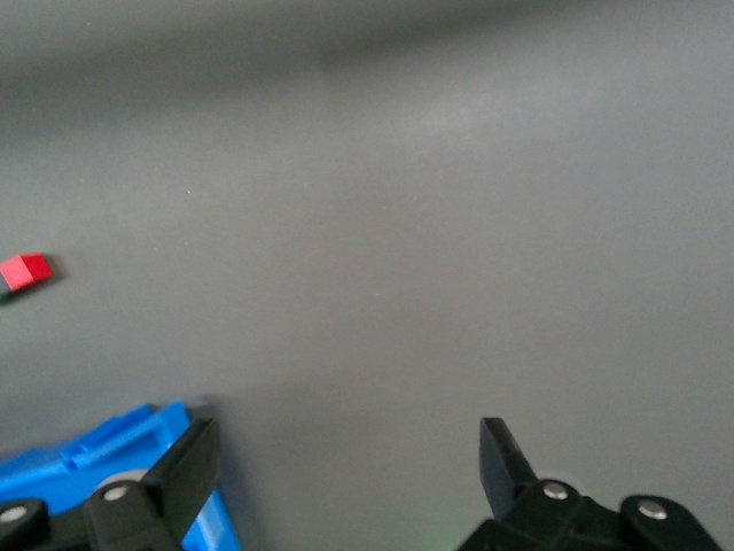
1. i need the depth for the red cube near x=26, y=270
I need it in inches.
22.7 in or so.
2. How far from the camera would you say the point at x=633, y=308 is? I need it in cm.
About 59.8 cm.
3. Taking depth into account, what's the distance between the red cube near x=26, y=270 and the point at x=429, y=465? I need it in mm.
That's roughly 606 mm.
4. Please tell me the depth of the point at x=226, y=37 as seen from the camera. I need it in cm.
Its depth is about 56.7 cm.
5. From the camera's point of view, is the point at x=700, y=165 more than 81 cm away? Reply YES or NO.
NO
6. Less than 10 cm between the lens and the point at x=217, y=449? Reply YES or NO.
NO
